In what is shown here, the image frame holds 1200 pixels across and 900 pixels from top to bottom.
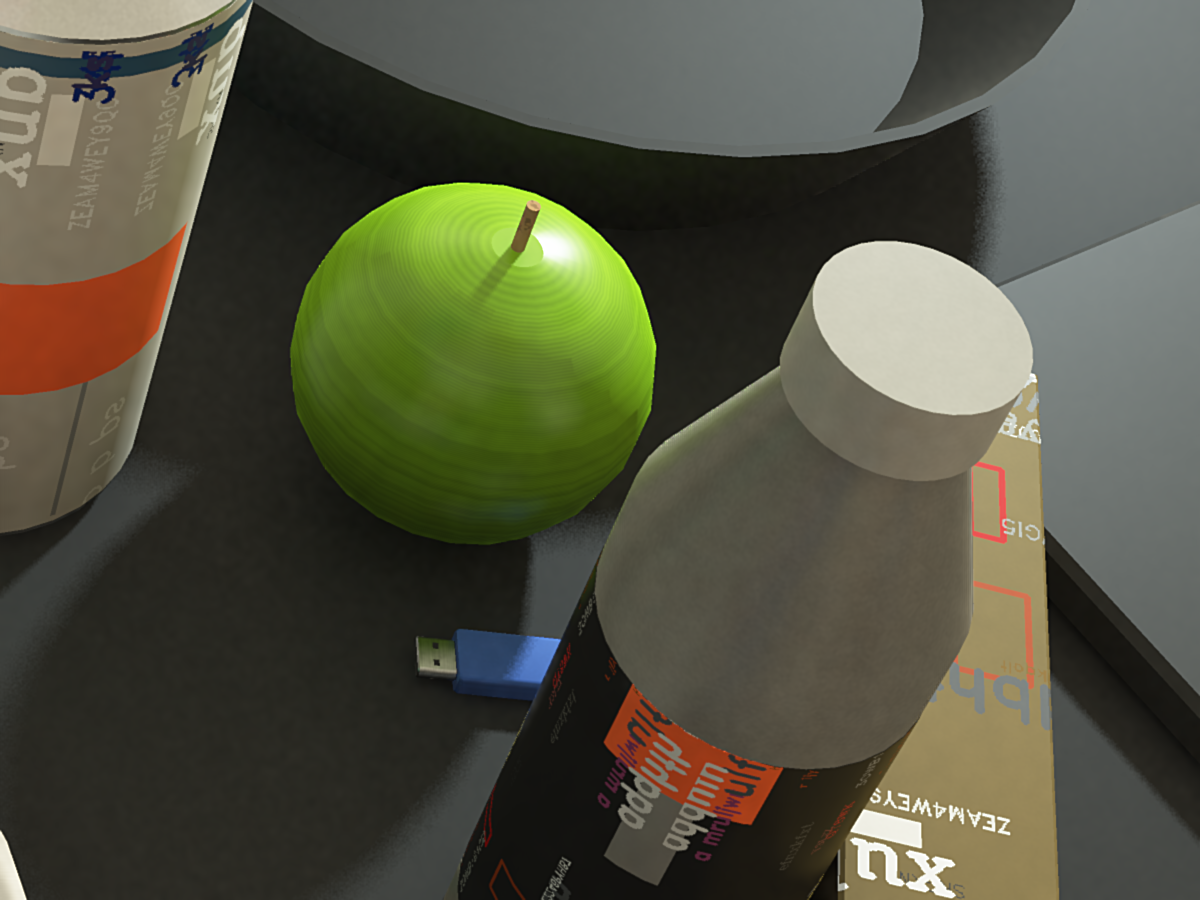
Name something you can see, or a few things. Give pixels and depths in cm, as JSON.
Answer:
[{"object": "bottle", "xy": [767, 607], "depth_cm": 40.4}]

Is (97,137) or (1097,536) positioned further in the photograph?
(1097,536)

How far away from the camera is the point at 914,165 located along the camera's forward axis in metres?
0.662

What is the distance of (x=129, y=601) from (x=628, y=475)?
10.3 centimetres

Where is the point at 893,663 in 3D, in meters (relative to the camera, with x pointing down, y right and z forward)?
(0.029, 0.039, 0.411)

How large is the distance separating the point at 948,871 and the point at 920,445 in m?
0.108

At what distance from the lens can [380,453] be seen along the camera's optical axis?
20.44 inches

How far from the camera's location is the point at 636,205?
0.605m

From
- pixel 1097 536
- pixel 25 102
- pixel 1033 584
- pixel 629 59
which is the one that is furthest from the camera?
pixel 629 59

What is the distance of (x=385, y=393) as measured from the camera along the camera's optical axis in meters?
0.514

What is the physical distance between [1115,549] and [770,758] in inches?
7.21

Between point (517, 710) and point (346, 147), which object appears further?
point (346, 147)

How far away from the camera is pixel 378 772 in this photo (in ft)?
1.692

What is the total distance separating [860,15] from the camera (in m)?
0.684

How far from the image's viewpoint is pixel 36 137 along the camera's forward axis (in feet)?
1.476

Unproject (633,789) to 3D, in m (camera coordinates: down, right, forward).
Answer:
(0.048, 0.005, 0.432)

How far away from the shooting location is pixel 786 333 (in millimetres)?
615

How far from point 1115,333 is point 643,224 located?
9.9 cm
